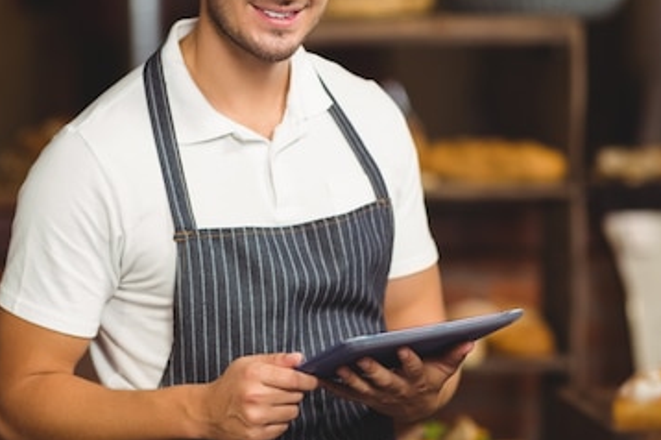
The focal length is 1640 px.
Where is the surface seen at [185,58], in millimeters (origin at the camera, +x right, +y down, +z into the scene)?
(-203, -227, 2285)

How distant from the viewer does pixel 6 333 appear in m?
2.11

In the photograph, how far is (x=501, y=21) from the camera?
13.2ft

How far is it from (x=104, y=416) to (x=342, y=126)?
1.83 ft

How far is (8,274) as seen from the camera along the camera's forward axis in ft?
6.94

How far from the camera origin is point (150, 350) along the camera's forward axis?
7.15ft

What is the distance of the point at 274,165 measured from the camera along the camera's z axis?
223 cm

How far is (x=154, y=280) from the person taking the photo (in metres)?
2.15

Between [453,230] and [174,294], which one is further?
[453,230]

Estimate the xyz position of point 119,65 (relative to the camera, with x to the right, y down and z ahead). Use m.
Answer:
(-0.88, -0.64, 6.81)

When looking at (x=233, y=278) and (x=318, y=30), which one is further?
(x=318, y=30)

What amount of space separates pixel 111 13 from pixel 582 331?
125 inches

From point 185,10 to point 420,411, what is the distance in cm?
486

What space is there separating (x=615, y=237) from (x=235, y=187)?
2090 millimetres

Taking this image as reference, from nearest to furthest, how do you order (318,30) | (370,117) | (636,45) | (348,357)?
1. (348,357)
2. (370,117)
3. (318,30)
4. (636,45)

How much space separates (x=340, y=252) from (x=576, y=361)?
205cm

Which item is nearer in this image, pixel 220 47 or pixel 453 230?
pixel 220 47

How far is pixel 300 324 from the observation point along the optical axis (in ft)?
7.19

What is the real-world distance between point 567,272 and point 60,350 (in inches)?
90.6

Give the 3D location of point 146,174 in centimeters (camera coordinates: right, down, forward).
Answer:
(-24, -6, 215)

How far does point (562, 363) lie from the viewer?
4.15 meters

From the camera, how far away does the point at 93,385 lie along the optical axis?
2062 millimetres

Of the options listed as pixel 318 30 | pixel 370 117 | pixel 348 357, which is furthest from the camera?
pixel 318 30
